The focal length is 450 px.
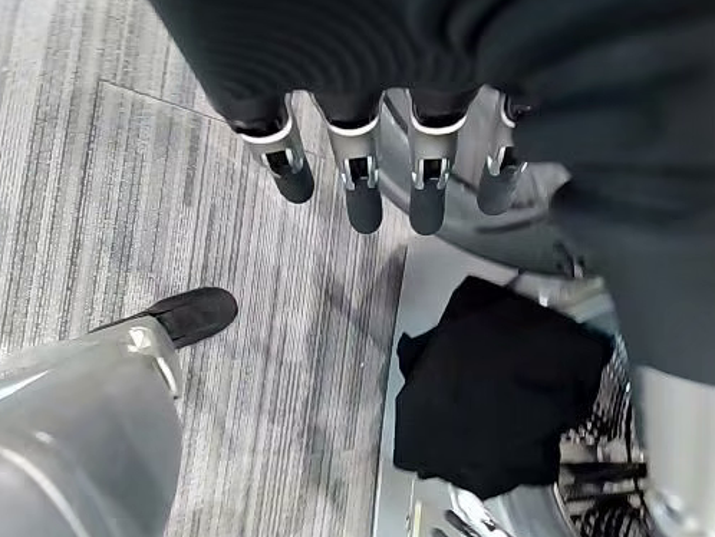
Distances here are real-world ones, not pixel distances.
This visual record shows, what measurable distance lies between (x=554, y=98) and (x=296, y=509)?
0.714 meters

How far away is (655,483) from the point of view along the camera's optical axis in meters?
0.080

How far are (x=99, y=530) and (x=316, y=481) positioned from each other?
1.700 feet

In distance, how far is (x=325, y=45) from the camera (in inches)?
2.90

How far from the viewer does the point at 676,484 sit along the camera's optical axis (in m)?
0.075

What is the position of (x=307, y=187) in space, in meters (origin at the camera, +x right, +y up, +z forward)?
(-0.018, 0.029, 0.172)

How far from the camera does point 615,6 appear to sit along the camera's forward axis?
4.8 centimetres

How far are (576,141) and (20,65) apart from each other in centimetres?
71.9

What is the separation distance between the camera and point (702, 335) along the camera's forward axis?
0.196ft

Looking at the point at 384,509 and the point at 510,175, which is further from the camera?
the point at 384,509

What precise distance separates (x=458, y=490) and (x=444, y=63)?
1.708ft

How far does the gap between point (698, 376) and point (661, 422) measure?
1.4 centimetres

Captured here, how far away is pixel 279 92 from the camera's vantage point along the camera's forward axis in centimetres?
8.9

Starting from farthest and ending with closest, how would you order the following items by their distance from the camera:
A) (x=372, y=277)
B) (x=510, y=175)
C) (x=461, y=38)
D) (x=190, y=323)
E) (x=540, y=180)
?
(x=372, y=277) > (x=190, y=323) > (x=540, y=180) > (x=510, y=175) > (x=461, y=38)

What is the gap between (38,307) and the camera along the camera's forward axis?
57.8 centimetres

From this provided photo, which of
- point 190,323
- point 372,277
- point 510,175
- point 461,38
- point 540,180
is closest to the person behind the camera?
point 461,38

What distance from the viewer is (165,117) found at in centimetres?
66.0

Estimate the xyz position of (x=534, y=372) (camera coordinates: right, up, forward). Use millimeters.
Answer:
(187, -110, 450)

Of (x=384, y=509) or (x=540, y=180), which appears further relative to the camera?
(x=384, y=509)

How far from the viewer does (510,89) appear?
67mm

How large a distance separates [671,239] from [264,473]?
0.686 metres

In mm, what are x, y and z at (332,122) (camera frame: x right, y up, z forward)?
(-7, 41, 136)

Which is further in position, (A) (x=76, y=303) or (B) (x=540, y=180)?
(A) (x=76, y=303)
